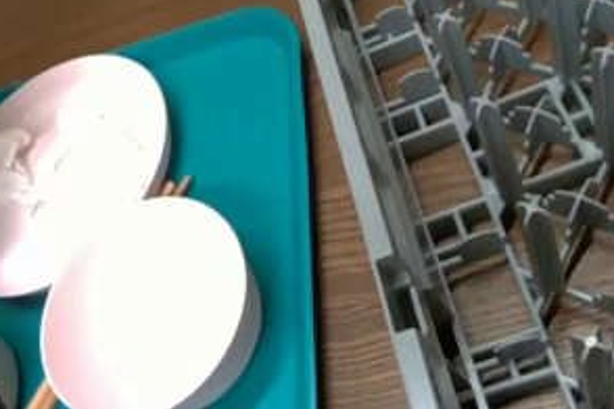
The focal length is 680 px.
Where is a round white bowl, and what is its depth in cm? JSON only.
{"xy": [151, 322], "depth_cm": 37.9}
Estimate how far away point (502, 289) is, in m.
0.329
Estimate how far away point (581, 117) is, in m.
0.344
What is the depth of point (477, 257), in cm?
33.7
